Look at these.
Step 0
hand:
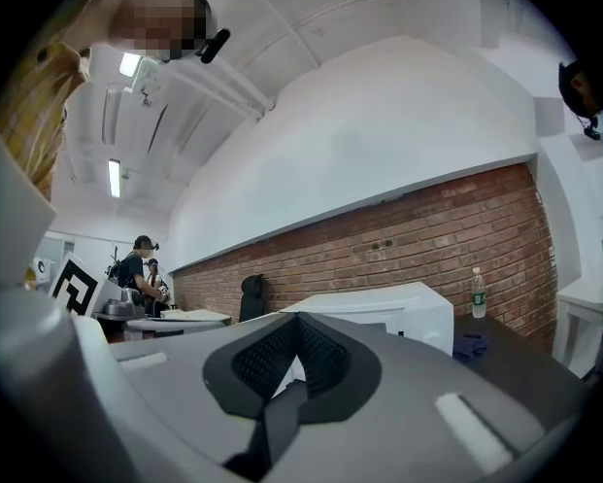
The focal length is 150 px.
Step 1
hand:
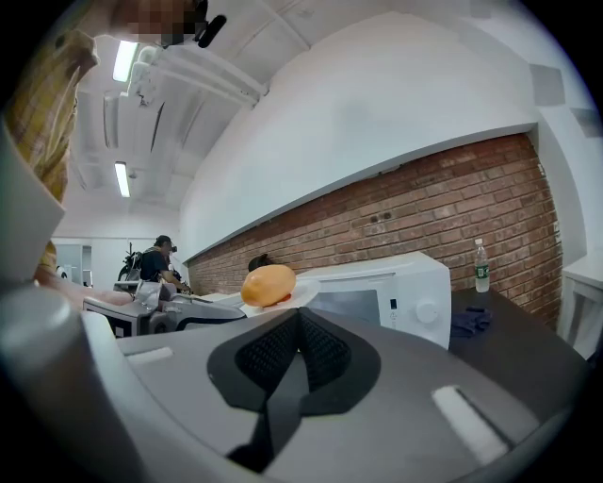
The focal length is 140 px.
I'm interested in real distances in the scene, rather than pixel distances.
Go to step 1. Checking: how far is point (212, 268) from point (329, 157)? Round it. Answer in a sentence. distance from point (212, 268) to point (329, 157) is roughly 225 cm
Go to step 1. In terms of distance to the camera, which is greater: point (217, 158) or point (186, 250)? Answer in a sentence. Ranking point (217, 158) and point (186, 250) by depth, the farther comes out as point (186, 250).
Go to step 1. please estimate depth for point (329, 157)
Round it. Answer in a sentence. Point (329, 157) appears at a camera distance of 71 cm.
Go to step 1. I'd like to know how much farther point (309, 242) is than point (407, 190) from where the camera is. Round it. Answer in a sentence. Compared with point (407, 190), point (309, 242) is farther from the lens by 35 cm.
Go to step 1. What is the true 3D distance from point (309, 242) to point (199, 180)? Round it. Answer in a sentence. A straight line from point (309, 242) to point (199, 180) would be 253 cm long.
